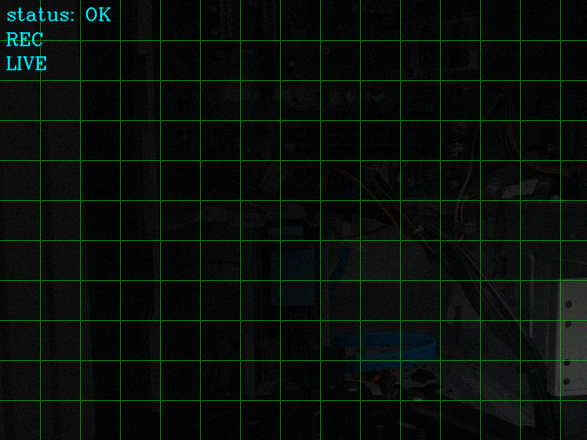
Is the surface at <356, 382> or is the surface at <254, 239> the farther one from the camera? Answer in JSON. {"result": "surface at <254, 239>"}
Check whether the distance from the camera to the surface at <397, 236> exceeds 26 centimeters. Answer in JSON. {"result": true}
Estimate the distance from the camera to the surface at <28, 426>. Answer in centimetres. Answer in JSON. {"result_cm": 31.6}
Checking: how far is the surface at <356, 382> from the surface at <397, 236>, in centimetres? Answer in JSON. {"result_cm": 23.6}
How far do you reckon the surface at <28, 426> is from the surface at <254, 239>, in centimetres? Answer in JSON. {"result_cm": 30.9}
